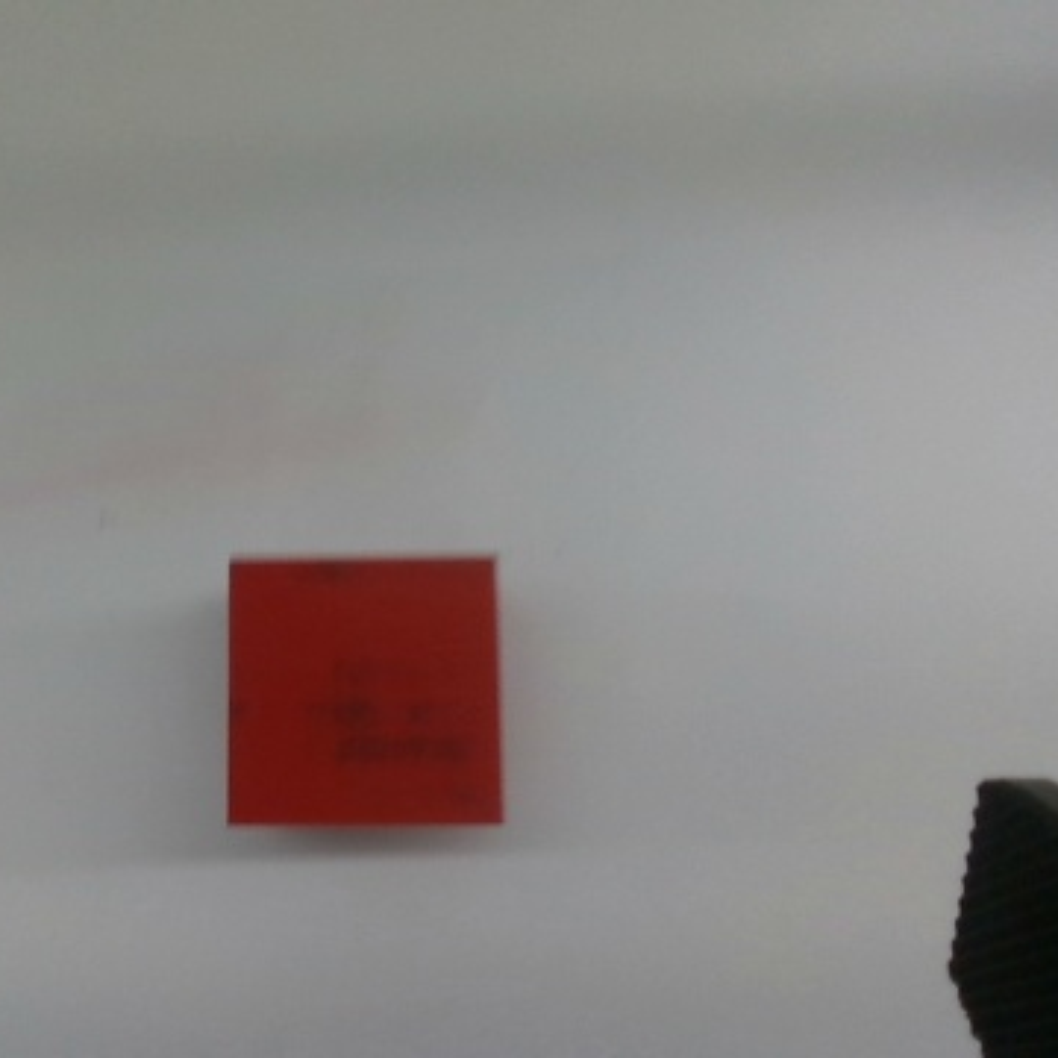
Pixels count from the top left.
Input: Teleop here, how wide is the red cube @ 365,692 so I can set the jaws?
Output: That'd be about 0.05 metres.
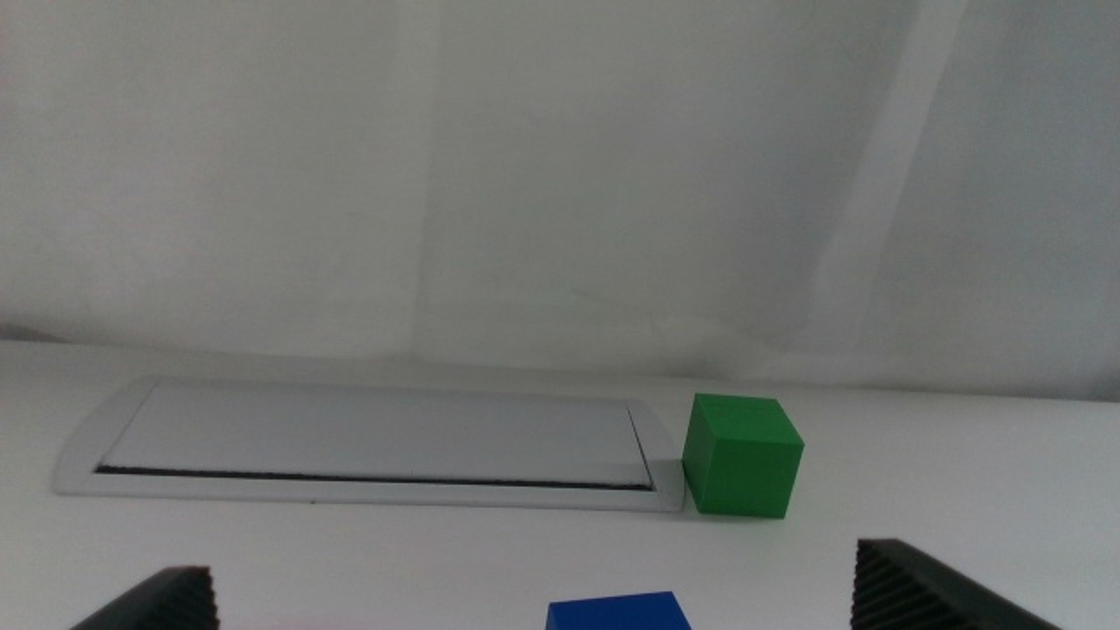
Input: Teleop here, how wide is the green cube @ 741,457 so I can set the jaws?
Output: That'd be about 0.06 metres.
